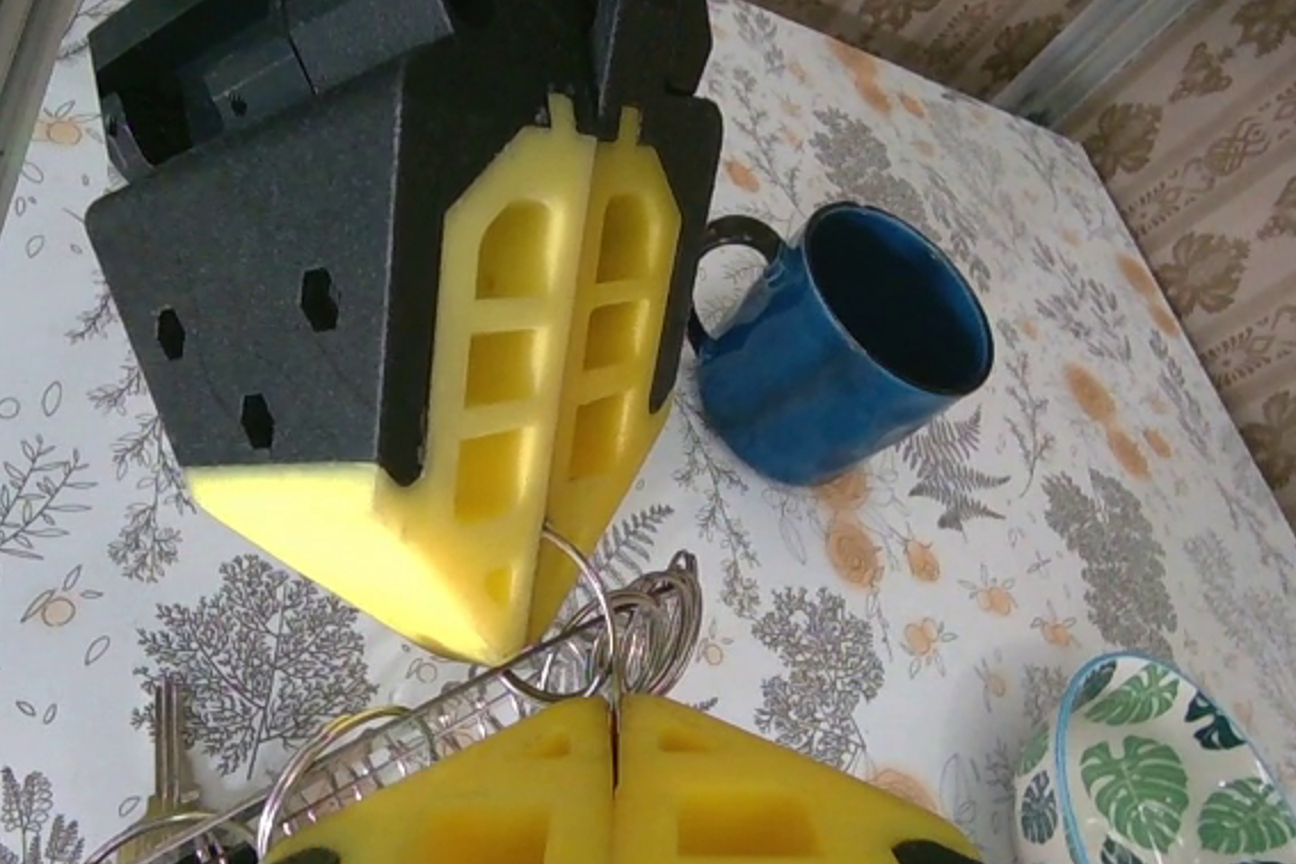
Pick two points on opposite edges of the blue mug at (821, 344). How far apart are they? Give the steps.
True size: about 11.4 cm
Endpoints: (697, 357), (988, 327)
Size in pixels = sqrt((988 - 697)^2 + (357 - 327)^2) = 293 px
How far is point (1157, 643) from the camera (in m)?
0.44
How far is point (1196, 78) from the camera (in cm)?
67.8
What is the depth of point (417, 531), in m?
0.09
